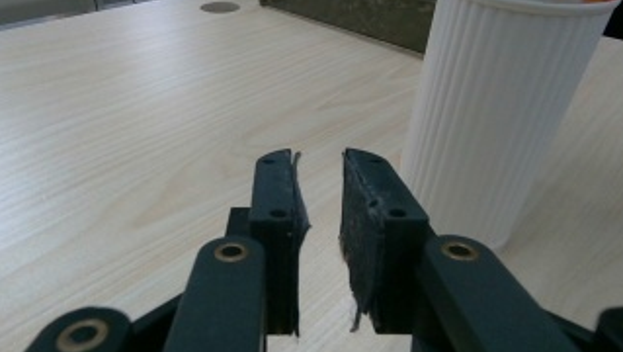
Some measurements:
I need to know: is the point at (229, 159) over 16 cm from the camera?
yes
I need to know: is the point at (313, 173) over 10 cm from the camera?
yes
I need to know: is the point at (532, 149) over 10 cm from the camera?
yes
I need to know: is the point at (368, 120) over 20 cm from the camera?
yes
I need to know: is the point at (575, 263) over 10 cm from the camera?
yes
